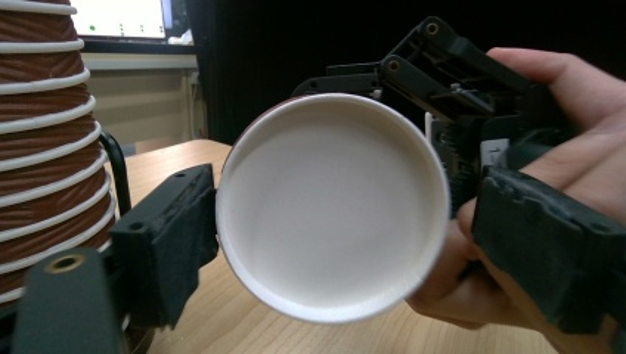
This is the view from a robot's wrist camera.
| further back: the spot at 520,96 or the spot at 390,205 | The spot at 520,96. |
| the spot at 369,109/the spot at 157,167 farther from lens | The spot at 157,167. |
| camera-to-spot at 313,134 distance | 9.2 centimeters. |
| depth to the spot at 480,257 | 12.0 centimeters. |
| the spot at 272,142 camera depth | 9.1 centimeters. |
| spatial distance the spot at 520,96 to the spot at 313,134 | 10.5 centimeters. |
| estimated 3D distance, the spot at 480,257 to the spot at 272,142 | 9.0 centimeters. |
